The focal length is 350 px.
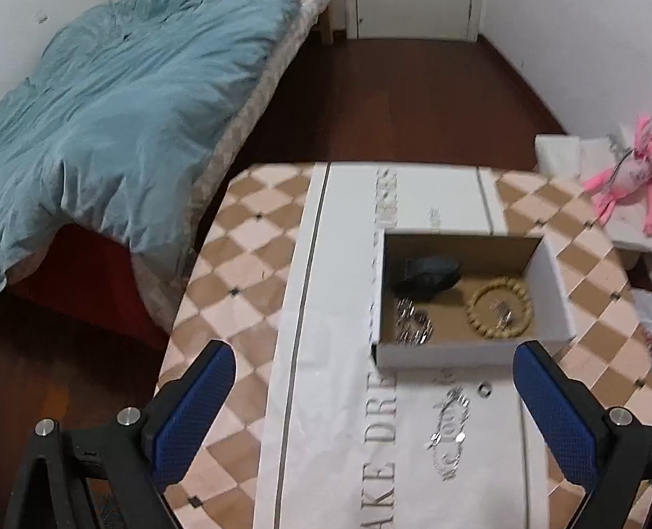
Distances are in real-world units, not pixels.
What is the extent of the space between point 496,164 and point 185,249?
1109mm

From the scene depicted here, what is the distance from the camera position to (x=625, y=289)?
319mm

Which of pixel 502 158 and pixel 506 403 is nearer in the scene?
pixel 506 403

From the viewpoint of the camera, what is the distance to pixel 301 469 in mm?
275

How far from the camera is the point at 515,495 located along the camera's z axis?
22.7 centimetres

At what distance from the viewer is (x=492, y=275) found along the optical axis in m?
0.365

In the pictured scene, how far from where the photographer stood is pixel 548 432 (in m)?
0.074

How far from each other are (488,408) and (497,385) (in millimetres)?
26

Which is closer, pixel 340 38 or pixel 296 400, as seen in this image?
pixel 296 400

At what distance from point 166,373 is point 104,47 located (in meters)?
1.643

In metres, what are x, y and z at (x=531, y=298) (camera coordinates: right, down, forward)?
(0.226, 0.041, 0.334)

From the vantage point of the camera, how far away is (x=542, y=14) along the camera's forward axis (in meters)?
1.023

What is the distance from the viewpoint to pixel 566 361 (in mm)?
290

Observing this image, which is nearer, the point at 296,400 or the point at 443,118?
the point at 296,400

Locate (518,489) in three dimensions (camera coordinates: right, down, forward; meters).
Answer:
(0.165, 0.211, 0.229)

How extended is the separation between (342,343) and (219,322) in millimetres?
139

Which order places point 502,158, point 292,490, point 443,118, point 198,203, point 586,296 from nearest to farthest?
1. point 292,490
2. point 586,296
3. point 198,203
4. point 502,158
5. point 443,118

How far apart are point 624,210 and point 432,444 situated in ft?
2.887

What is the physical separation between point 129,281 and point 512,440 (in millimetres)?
555

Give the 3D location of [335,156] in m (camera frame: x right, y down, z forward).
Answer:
(0.031, -0.395, 1.231)

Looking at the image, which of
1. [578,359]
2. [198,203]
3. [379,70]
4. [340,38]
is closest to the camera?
[578,359]

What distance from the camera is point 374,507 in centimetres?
24.6

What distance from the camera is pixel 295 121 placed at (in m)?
1.413
